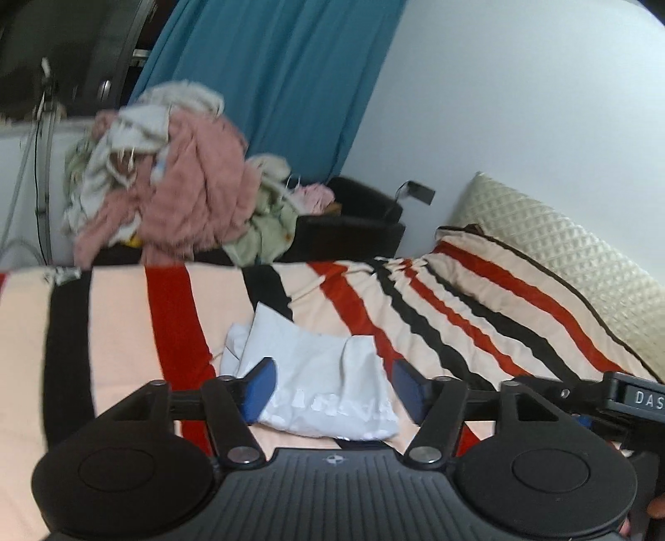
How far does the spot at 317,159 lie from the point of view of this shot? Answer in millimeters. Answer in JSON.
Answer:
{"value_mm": 1913}
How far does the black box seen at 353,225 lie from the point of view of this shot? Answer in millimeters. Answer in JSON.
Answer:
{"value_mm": 1377}
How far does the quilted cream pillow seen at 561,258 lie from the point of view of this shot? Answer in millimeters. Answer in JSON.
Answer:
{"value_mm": 1035}
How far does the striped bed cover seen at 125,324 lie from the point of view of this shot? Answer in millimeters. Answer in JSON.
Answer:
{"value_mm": 440}
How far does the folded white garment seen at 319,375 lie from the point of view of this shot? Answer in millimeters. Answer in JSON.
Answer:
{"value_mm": 548}
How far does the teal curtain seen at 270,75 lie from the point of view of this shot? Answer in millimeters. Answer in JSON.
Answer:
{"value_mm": 1383}
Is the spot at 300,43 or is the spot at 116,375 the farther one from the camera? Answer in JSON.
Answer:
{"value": "spot at 300,43"}
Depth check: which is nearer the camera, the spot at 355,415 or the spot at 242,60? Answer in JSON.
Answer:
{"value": "spot at 355,415"}
